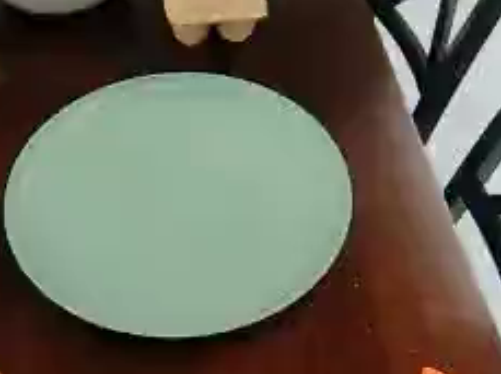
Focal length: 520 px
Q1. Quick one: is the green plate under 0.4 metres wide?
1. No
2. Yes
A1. 2

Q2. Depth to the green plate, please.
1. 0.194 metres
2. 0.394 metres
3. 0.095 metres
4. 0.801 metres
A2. 2

